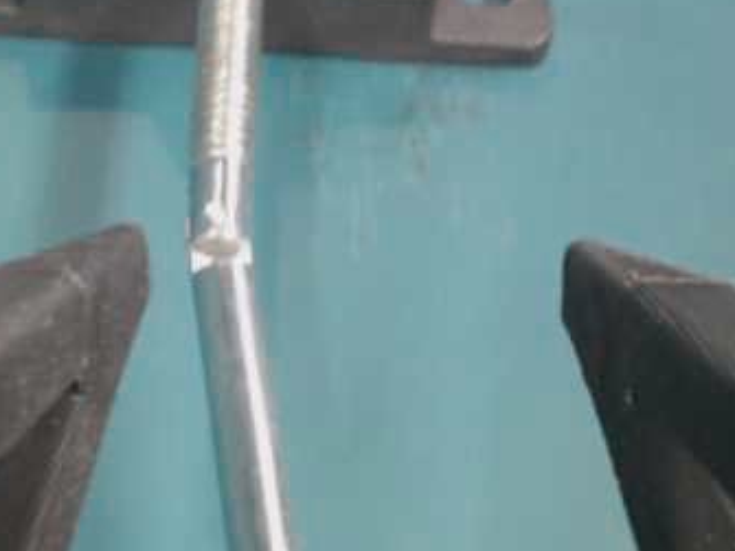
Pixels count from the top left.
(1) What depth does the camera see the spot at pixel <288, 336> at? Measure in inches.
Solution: It's 12 inches away.
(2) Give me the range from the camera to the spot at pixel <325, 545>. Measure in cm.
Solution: Around 28 centimeters.
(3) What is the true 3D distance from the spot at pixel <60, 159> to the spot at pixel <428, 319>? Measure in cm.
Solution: roughly 9 centimeters
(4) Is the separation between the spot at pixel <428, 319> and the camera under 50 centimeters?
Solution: yep
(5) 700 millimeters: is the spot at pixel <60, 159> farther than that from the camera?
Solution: nope
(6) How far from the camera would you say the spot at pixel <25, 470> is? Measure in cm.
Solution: The camera is 14 centimeters from the spot at pixel <25, 470>.
